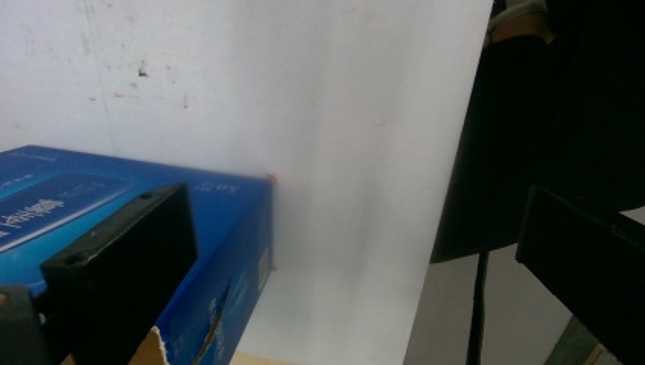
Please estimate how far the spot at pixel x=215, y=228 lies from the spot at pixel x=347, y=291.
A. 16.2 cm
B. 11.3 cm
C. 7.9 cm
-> A
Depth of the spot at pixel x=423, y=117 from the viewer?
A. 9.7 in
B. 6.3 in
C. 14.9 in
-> A
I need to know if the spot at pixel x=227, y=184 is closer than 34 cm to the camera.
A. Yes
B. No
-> A
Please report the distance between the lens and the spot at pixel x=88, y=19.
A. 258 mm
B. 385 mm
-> A
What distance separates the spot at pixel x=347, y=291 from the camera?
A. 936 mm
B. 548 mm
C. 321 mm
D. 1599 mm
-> C
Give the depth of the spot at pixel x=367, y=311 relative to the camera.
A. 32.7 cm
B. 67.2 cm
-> A
